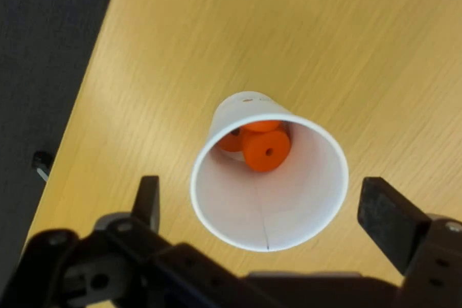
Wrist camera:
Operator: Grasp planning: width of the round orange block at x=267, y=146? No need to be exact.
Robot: The breadth of the round orange block at x=267, y=146 is about 4 cm.
